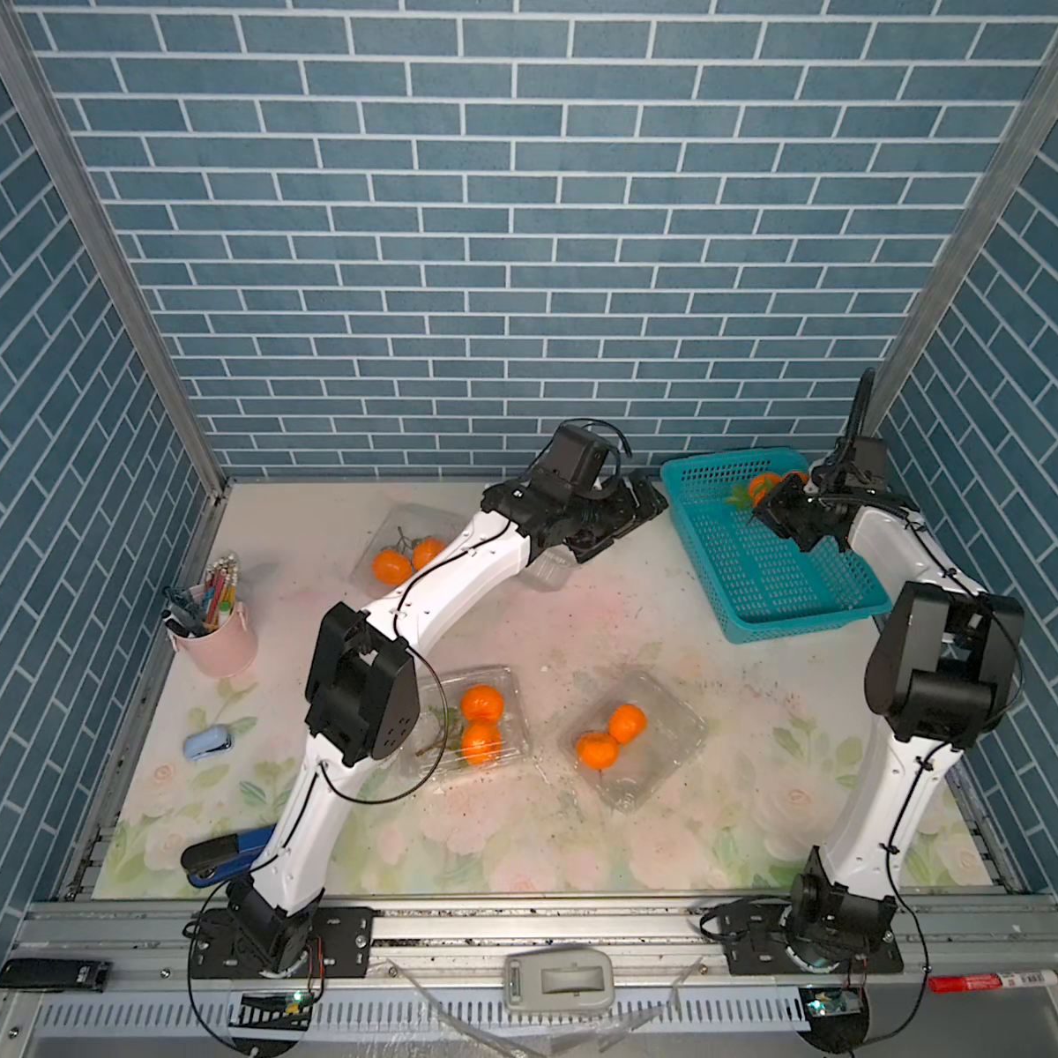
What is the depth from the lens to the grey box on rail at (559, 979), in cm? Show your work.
True size ≈ 11.9 cm
Edge pixels: (503, 979), (615, 979)
Apparent size = 615 - 503 = 112 px
Focal length ≈ 650 px
Distance from the camera = focal length * true size / apparent size = 650 * 11.9 / 112 = 69.1 cm
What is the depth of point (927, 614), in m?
0.561
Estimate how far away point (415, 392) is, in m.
1.121
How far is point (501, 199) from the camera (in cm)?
87.3
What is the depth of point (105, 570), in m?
0.926
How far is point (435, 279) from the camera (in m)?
0.962
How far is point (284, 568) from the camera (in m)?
1.097
